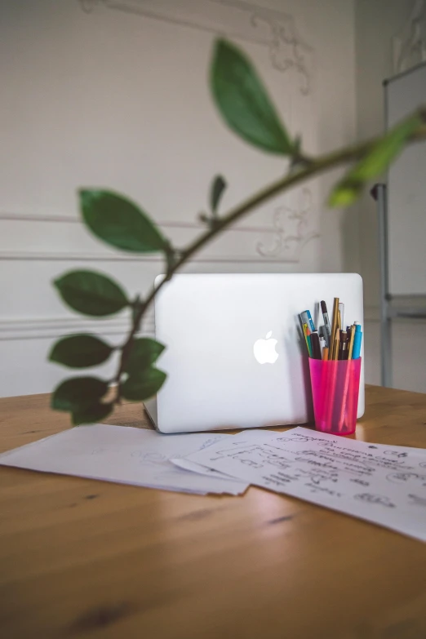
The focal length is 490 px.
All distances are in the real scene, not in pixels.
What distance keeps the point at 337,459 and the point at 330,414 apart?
139 millimetres

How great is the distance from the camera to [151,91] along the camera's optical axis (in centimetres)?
233

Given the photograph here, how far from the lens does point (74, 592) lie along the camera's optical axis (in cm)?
33

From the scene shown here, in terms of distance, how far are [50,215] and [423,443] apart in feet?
6.20

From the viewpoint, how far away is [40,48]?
2096 millimetres

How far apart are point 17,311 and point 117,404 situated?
2080 mm

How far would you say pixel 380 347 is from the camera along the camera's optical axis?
2.67 metres

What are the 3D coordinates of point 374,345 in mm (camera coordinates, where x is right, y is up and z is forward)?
(916, -148, 2773)

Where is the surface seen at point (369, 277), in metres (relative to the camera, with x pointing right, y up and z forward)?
(0.90, 0.24, 2.82)

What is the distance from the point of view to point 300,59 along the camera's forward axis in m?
2.72

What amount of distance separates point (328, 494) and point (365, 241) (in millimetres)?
2581

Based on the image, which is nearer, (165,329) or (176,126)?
(165,329)

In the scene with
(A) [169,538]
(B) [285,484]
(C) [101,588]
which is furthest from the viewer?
(B) [285,484]

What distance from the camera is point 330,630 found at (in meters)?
0.28

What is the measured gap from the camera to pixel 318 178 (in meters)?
2.70

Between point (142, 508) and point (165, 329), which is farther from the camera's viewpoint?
point (165, 329)

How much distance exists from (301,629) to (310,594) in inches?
1.5

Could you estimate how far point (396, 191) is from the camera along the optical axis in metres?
2.39

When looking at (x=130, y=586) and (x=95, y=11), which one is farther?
(x=95, y=11)

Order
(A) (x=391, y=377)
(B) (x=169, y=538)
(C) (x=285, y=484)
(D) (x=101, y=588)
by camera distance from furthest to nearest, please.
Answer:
(A) (x=391, y=377) → (C) (x=285, y=484) → (B) (x=169, y=538) → (D) (x=101, y=588)

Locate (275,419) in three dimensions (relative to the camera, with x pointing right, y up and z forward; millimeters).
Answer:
(97, -155, 754)

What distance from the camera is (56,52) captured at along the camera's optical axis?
2.13 metres

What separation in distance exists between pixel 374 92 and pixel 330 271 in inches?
40.3
